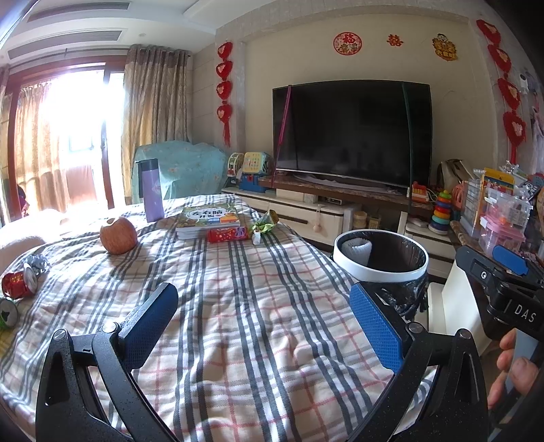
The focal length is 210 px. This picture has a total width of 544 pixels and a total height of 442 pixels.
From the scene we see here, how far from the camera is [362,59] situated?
110.7 centimetres

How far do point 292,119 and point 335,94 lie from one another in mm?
399

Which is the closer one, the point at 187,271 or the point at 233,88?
the point at 187,271

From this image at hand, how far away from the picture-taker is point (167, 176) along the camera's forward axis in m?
1.738

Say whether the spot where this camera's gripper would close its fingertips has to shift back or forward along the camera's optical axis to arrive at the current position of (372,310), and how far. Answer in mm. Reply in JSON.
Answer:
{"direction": "back", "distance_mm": 51}

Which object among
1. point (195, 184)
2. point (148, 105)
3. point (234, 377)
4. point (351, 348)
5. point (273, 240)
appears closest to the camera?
point (234, 377)

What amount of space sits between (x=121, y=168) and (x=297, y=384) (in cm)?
264.1

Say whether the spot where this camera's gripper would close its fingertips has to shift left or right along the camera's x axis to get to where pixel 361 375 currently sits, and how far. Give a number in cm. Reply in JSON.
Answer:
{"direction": "right", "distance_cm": 10.4}

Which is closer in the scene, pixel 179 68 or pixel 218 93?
pixel 218 93

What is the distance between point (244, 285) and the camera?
0.318m

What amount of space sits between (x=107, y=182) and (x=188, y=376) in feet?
8.852

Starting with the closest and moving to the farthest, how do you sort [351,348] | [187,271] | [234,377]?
[234,377] < [351,348] < [187,271]

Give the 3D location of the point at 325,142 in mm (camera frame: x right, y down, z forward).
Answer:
(457, -584, 1379)

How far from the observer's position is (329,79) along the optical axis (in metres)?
1.340

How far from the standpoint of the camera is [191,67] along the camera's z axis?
7.487ft

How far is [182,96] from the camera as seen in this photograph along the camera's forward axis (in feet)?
7.625

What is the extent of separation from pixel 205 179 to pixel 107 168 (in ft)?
4.517

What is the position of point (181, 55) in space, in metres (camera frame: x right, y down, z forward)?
(-1.108, -2.313, 2.041)

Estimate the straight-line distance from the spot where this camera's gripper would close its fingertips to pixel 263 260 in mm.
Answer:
253

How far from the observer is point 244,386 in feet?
0.522

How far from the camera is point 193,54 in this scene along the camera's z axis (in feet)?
7.192

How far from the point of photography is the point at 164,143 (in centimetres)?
222.1

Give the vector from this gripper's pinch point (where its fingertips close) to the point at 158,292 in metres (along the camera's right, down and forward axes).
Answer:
(-0.051, 0.000, -0.039)

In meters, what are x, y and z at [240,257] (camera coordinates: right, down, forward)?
(-0.042, 0.064, 0.402)

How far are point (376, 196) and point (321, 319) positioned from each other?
1.098 metres

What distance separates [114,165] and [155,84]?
3.715 feet
